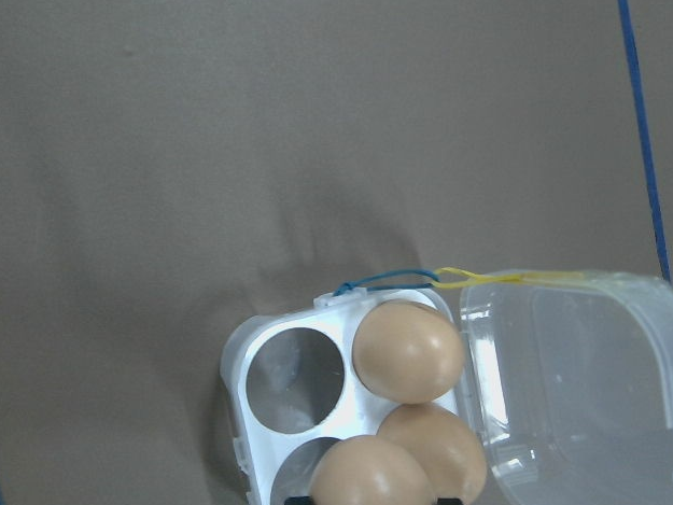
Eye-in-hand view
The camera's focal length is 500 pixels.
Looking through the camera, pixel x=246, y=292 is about 224 mm away.
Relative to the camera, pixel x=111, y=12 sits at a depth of 204 mm.
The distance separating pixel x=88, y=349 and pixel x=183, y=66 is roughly 123 mm.
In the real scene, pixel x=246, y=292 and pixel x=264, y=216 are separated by 35 mm, point to point.
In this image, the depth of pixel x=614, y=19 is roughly 327 mm.
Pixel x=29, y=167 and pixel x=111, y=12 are 71 mm apart.
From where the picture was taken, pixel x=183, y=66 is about 215 mm away.
